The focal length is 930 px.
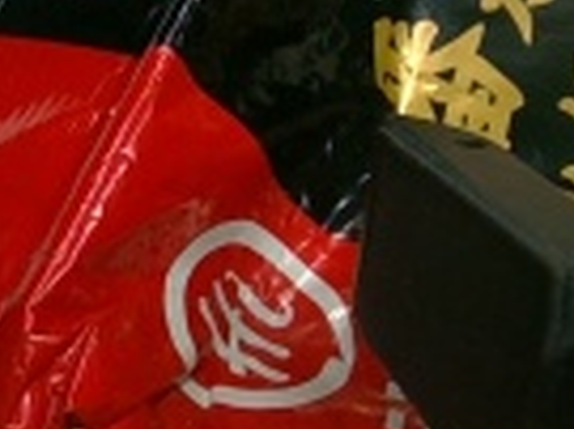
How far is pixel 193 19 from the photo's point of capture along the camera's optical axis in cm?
10.8

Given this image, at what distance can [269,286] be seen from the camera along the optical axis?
0.118m

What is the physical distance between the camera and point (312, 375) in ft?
0.366

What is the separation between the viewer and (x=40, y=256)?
9.3 cm

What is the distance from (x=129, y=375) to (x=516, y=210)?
1.61 inches

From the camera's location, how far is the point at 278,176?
122 millimetres

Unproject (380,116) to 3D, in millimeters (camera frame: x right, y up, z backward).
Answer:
(12, 14, -136)

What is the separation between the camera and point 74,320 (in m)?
0.093

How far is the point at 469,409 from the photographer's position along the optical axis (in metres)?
0.089

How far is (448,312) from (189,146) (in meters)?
0.034

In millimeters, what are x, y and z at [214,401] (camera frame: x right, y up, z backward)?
(-8, -21, -103)

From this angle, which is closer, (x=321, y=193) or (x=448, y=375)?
(x=448, y=375)

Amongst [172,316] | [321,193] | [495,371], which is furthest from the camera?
[321,193]

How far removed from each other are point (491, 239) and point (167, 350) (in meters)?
0.037

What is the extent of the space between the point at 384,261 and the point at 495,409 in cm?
2.3

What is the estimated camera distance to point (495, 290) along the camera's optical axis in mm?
85

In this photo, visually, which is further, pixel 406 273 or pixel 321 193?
pixel 321 193

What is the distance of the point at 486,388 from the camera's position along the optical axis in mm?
86

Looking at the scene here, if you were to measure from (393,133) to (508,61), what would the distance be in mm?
50

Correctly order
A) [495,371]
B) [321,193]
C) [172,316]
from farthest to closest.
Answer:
[321,193]
[172,316]
[495,371]

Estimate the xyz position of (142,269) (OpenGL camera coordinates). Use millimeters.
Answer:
(-16, -6, -102)

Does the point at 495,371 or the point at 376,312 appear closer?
the point at 495,371
